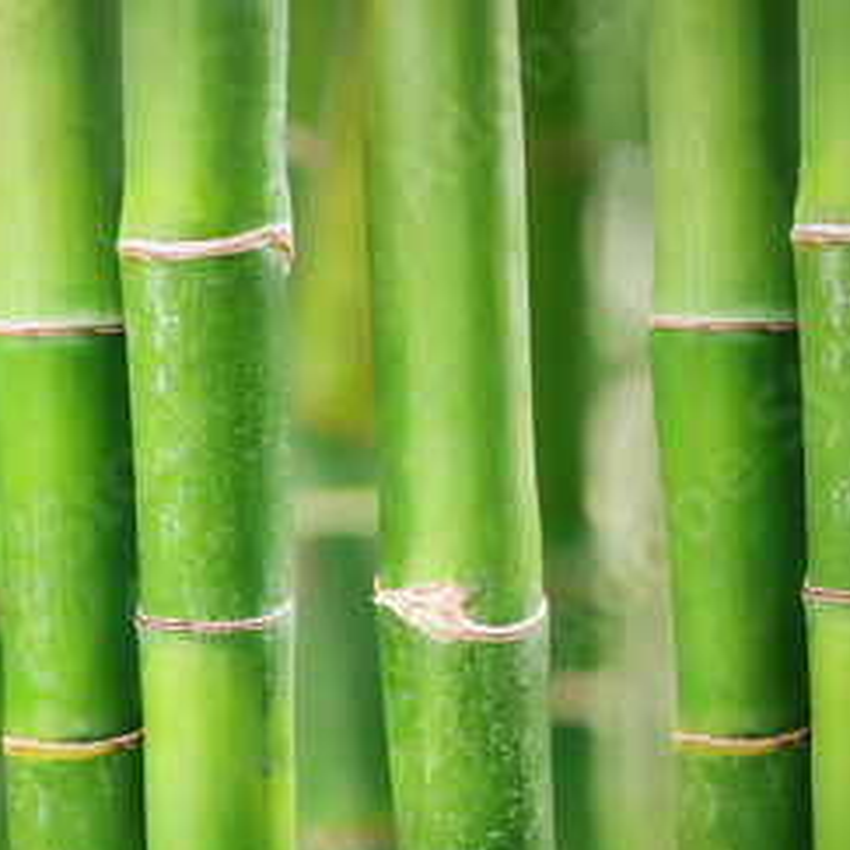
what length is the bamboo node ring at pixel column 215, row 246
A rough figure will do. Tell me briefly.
Best guess, 6 cm.

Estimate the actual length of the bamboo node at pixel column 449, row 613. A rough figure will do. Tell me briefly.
About 6 cm, I think.

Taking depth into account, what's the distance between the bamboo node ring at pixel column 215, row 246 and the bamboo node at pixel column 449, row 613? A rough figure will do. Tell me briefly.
About 15 cm, straight-line.

